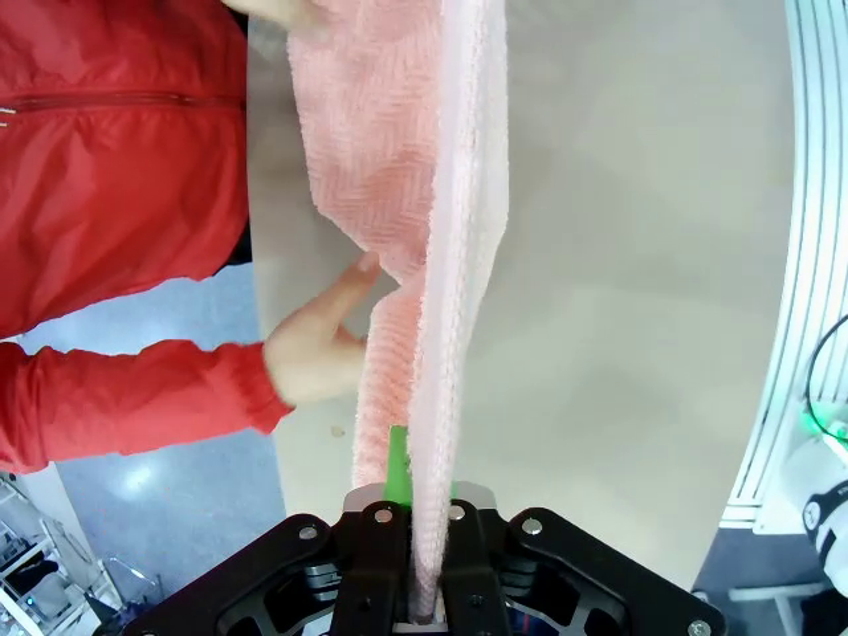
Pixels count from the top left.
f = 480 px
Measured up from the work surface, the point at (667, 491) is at 0 cm.
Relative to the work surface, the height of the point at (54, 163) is 25 cm.
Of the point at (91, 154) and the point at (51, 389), the point at (51, 389) is higher.
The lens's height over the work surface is 48 cm.
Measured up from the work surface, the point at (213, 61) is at 5 cm.
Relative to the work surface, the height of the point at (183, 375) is 22 cm.
